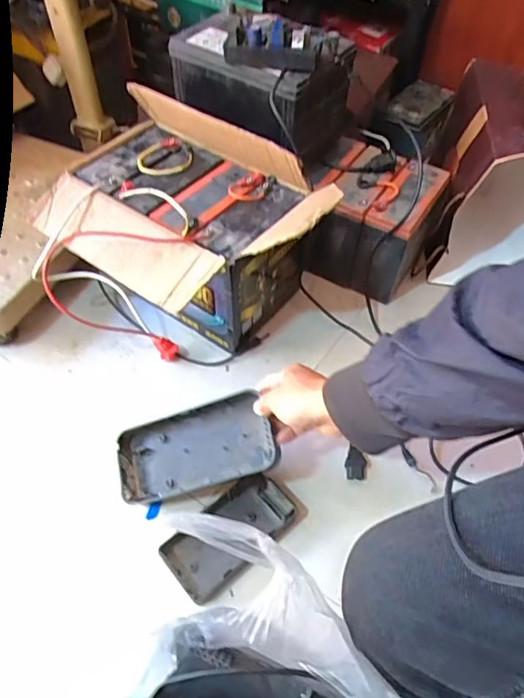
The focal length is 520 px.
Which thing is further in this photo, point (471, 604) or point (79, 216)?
point (79, 216)

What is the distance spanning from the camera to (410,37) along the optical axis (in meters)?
1.044

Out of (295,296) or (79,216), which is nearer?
(79,216)

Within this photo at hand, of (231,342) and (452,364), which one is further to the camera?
(231,342)

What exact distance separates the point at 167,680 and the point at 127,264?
18.69 inches

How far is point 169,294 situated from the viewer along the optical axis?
2.208 feet

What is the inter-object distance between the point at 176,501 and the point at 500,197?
33.42 inches

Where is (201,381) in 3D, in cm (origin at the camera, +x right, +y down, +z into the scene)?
(-9.1, 4.9, 77.6)

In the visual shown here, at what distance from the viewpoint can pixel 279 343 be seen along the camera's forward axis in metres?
0.840

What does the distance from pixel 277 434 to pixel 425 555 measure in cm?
28.8

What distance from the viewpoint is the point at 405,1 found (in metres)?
0.984

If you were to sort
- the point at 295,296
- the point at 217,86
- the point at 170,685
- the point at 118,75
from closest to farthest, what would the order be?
the point at 170,685 → the point at 217,86 → the point at 295,296 → the point at 118,75

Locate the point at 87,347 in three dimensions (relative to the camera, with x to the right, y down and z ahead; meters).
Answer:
(-0.283, -0.003, 0.836)

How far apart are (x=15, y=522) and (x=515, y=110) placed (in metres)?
0.937

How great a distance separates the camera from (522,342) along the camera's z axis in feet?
1.026

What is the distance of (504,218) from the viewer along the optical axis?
1.086 meters

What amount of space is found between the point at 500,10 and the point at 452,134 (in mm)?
357

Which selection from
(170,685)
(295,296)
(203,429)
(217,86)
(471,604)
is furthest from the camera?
(295,296)

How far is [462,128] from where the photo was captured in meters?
0.841

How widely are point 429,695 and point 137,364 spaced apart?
0.591 metres

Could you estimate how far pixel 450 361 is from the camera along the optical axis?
14.03 inches

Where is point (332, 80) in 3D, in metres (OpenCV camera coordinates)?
(0.101, -0.382, 0.736)

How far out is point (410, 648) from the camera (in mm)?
340
